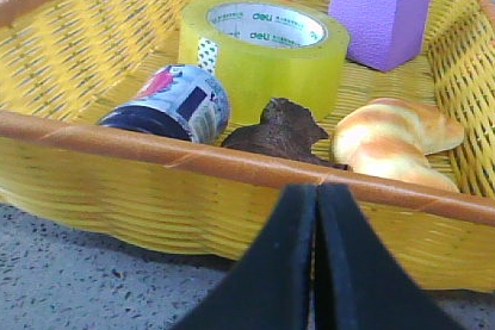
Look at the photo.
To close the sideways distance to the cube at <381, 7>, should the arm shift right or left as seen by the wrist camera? right
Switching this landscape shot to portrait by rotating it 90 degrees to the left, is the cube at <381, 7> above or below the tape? above
